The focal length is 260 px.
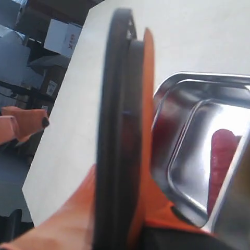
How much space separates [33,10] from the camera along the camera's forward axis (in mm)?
1791

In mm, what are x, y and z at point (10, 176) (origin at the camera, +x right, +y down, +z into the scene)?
(-728, 328, 1640)

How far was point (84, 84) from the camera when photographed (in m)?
0.763

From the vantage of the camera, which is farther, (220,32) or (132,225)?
(220,32)

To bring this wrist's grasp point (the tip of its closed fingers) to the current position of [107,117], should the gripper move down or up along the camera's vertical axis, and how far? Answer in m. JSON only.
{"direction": "up", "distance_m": 0.028}

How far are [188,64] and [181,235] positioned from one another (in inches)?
14.00

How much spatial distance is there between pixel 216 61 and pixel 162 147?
5.34 inches

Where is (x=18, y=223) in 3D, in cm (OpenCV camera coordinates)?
(-36.0, 33.1, 87.8)

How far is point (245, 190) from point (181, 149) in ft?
0.399

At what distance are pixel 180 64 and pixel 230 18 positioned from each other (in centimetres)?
9.3

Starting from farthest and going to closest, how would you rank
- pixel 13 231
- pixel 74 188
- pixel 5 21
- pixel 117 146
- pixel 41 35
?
pixel 5 21, pixel 41 35, pixel 13 231, pixel 74 188, pixel 117 146

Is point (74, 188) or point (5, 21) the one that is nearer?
point (74, 188)

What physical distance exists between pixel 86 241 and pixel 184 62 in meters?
0.374

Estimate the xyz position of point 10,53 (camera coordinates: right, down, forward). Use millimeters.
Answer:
(-920, -577, 2041)

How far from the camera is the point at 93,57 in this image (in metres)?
0.777

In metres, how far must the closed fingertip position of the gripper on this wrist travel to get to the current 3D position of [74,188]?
0.500

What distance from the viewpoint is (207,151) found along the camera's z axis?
0.313 m

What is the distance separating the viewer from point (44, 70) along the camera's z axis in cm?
208.1

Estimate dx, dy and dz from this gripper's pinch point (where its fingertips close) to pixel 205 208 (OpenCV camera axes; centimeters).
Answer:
(9.2, 6.5, 17.0)

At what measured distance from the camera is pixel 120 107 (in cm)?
6.6

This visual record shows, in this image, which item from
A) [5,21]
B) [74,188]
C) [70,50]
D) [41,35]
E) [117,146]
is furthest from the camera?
[5,21]

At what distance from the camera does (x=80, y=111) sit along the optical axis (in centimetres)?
71.6

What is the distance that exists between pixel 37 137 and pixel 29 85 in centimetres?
43.3

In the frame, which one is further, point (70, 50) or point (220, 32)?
point (70, 50)

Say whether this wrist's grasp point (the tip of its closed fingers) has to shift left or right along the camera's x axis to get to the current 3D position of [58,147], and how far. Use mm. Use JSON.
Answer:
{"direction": "left", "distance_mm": 200}

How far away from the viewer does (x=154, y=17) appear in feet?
1.718

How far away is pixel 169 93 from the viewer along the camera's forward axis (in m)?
0.336
